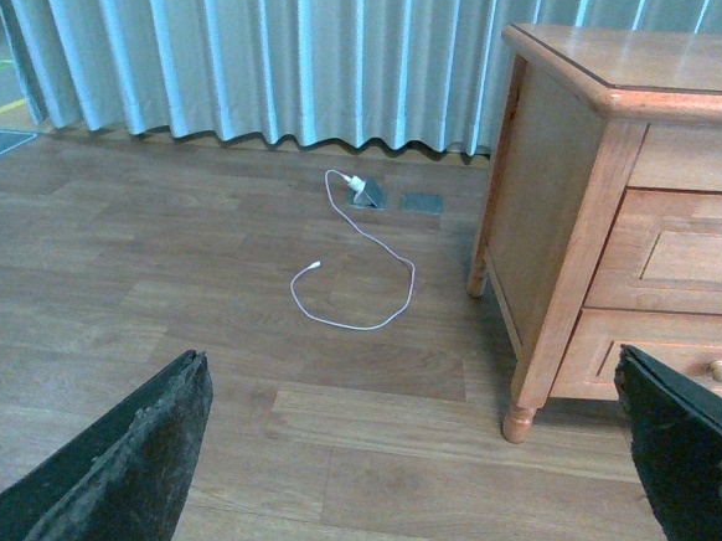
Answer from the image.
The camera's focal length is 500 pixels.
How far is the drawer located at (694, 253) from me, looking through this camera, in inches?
20.3in.
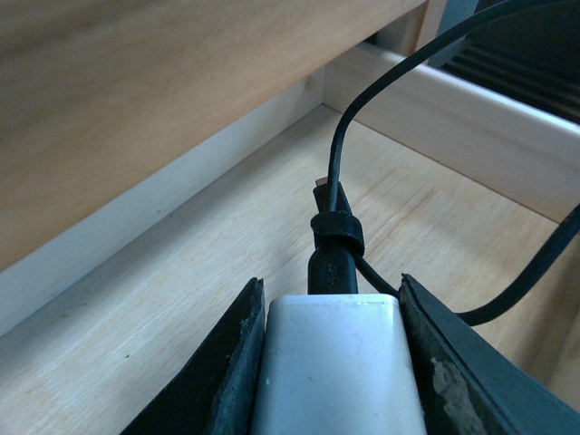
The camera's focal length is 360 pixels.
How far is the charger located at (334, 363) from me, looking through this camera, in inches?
3.0in.
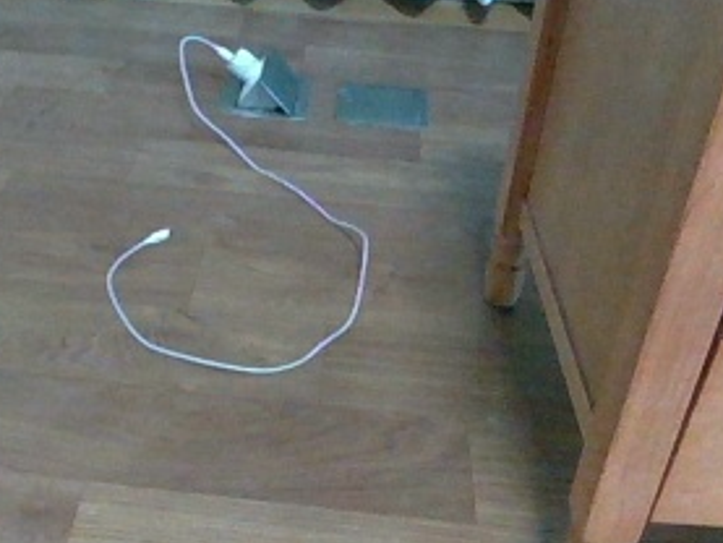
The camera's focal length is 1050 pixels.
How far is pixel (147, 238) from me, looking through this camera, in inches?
43.8in.
